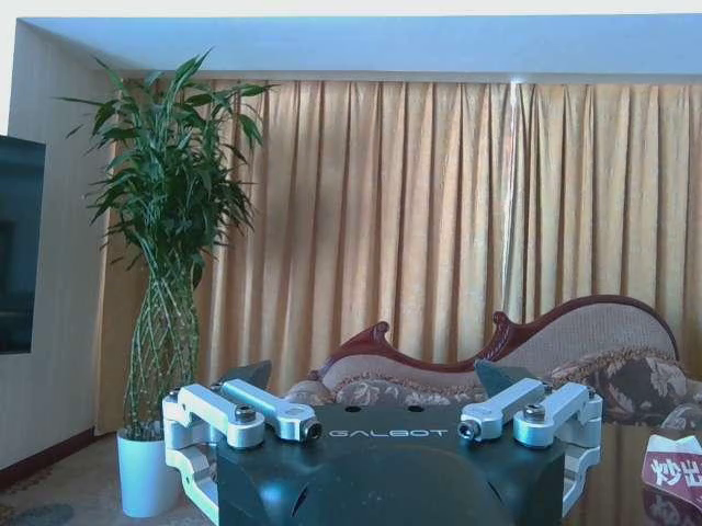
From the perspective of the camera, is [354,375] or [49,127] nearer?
[354,375]

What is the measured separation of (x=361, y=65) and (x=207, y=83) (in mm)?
1035

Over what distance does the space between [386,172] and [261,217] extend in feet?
2.743

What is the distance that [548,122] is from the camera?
2.650 meters

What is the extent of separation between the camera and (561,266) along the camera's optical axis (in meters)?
2.621

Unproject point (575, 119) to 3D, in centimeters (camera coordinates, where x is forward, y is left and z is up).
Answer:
(264.5, -136.9, 91.8)

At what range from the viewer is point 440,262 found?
263.2 centimetres

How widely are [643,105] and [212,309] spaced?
9.654 ft

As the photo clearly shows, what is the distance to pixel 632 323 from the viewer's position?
1966 millimetres

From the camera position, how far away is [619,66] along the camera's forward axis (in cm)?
227.2

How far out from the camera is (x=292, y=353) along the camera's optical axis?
2713 millimetres

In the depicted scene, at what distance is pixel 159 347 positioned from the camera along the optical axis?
1969 mm

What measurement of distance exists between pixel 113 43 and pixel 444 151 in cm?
194.0

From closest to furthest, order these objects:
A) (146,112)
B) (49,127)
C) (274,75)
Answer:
(146,112) < (49,127) < (274,75)

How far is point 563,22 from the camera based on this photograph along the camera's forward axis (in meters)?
1.894

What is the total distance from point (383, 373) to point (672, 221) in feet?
6.600

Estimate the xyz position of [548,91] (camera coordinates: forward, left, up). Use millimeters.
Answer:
(2662, -1214, 1101)

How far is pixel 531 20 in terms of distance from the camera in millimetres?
1886

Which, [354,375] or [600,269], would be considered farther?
[600,269]

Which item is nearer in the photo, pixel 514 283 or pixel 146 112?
pixel 146 112

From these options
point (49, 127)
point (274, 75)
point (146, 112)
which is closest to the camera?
point (146, 112)

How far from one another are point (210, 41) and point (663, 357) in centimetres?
256.8

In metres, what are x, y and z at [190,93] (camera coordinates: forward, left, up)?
(2.732, 1.034, 1.115)
